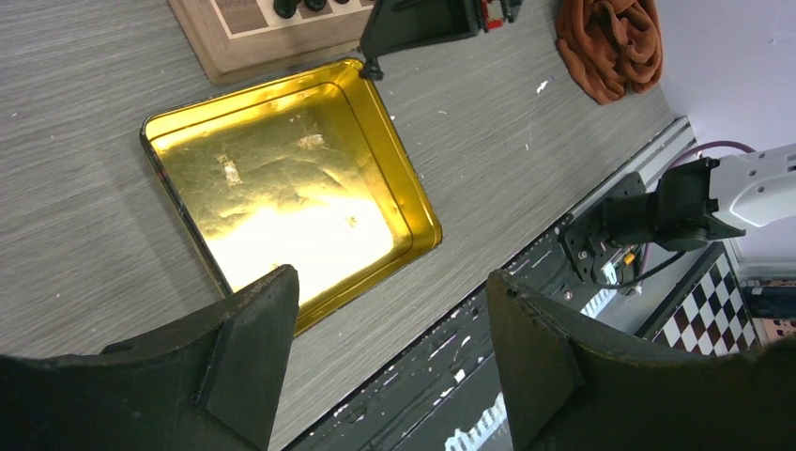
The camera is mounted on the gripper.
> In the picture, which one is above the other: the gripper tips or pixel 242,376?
The gripper tips.
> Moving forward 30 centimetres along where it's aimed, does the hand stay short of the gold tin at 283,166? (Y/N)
N.
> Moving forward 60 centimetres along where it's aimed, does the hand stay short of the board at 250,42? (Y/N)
N.
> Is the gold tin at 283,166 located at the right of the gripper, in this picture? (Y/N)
N.
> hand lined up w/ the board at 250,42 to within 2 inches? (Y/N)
N.
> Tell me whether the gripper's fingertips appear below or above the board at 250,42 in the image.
Below.
